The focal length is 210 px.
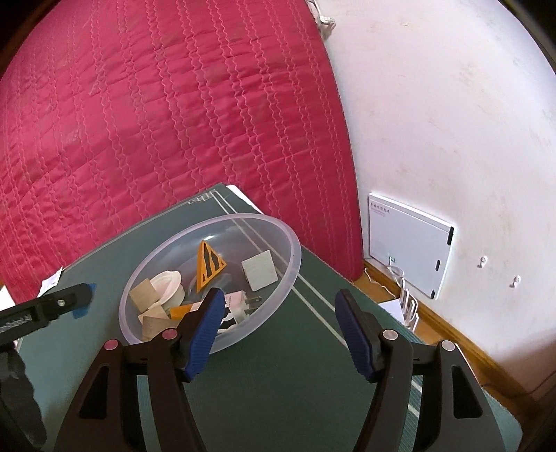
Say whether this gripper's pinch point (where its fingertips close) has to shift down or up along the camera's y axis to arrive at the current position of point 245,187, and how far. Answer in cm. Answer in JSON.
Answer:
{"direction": "up", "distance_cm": 18.5}

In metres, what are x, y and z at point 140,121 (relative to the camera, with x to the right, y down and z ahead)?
(-0.392, -0.323, 0.451)

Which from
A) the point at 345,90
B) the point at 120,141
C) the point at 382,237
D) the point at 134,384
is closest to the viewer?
the point at 134,384

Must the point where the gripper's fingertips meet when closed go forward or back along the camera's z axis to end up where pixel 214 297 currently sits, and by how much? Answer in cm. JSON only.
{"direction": "back", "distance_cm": 2.8}

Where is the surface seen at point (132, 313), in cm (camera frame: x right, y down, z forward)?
(-16.4, 8.8, 18.9)

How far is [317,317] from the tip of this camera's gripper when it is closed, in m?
0.068

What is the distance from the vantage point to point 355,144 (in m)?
0.753

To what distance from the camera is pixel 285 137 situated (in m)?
0.649

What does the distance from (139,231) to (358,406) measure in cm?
57.1

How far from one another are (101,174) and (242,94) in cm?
49.1

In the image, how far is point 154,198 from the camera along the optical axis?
55.5cm

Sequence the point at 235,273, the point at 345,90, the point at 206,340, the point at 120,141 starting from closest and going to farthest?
the point at 206,340
the point at 235,273
the point at 120,141
the point at 345,90

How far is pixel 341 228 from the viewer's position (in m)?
0.884

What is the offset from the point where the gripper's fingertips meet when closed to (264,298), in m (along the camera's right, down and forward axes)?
(-0.015, 0.026, 0.077)

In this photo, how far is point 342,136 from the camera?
736mm

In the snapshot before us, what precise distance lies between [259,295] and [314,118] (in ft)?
2.185

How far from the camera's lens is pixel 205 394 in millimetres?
130

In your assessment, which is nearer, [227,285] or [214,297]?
[214,297]

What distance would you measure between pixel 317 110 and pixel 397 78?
0.310 meters

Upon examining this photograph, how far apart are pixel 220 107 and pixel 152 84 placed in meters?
0.230

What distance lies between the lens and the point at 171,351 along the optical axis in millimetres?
63

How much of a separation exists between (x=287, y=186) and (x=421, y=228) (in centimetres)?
49.0

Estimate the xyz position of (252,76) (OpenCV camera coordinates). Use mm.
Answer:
(-80, -493, 528)

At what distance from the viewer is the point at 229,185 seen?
22.62 inches

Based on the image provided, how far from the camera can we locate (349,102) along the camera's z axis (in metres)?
0.666

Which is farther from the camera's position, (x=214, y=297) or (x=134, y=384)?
(x=214, y=297)

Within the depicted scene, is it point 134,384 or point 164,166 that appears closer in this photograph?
point 134,384
